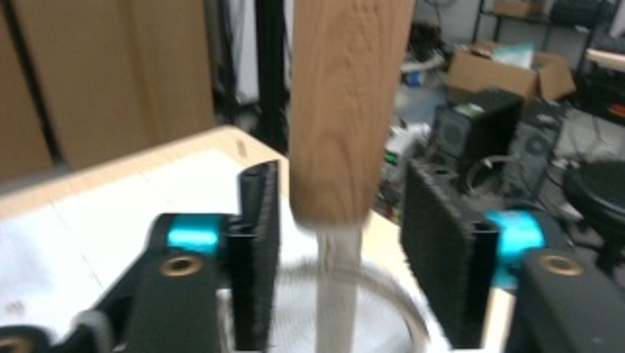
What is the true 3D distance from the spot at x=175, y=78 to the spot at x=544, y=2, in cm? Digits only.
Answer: 235.4
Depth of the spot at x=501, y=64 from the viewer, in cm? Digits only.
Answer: 245.4
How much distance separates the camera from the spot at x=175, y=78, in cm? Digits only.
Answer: 211.1
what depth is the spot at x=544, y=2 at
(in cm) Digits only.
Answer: 275.0
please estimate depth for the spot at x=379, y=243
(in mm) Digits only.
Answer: 520
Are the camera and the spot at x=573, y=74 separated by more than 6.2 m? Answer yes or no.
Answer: no
